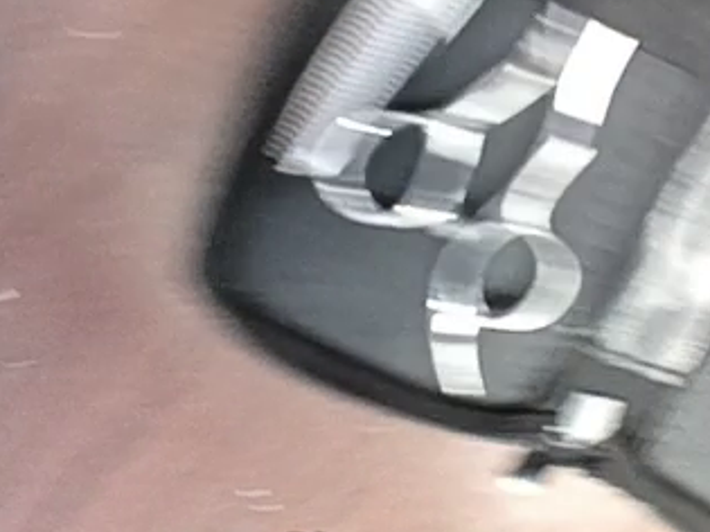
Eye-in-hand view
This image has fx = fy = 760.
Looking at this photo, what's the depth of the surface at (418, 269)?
17.2 cm or so.
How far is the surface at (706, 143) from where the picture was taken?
Looks like 15.2 cm.
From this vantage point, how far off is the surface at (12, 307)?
Maybe 20.9 cm.
